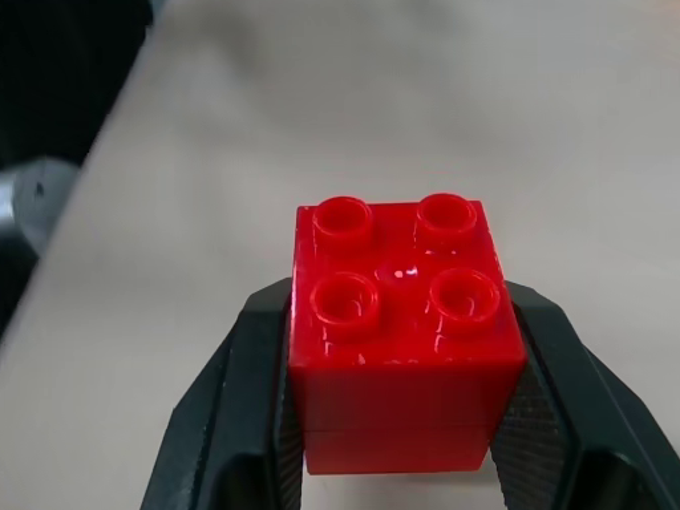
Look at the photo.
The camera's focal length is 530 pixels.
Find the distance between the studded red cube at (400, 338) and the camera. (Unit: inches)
2.7
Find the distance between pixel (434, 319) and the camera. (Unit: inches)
2.7
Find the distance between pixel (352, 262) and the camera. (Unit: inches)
3.1
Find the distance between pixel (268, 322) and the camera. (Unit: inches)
3.0
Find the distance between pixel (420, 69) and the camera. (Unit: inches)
7.6
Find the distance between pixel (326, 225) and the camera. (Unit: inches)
3.2
